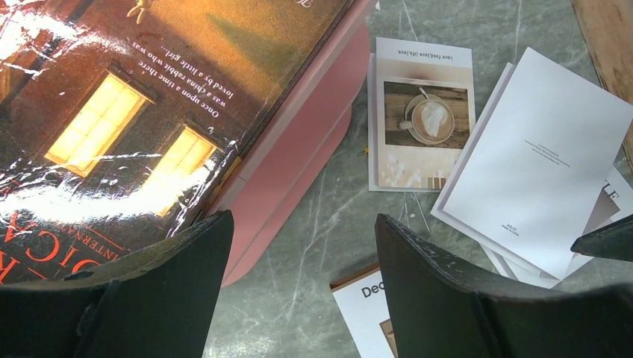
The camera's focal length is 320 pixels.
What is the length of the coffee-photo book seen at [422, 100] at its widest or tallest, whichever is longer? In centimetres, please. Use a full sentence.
Taking its longest dimension, the coffee-photo book seen at [422, 100] measures about 22.2 centimetres.

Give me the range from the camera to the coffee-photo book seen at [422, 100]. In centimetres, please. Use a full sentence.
The camera is separated from the coffee-photo book seen at [422, 100] by 46.8 centimetres.

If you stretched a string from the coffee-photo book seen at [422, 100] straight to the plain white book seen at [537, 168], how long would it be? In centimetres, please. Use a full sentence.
The coffee-photo book seen at [422, 100] and the plain white book seen at [537, 168] are 17.6 centimetres apart.

